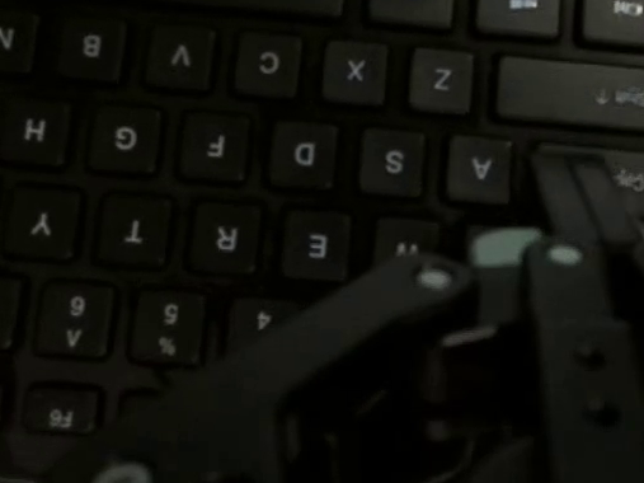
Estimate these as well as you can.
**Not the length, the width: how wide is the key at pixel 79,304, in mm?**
about 15 mm

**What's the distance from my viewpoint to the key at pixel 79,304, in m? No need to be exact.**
about 0.19 m

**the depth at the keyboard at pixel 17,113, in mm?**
about 196 mm

